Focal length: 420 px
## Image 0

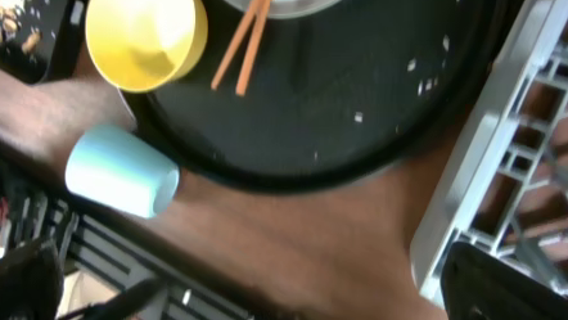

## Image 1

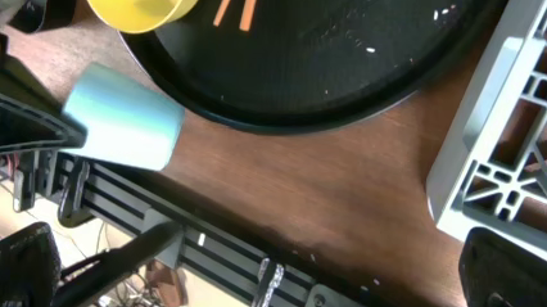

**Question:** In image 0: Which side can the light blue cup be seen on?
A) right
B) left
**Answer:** B)

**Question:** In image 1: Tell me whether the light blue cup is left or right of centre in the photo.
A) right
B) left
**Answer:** B)

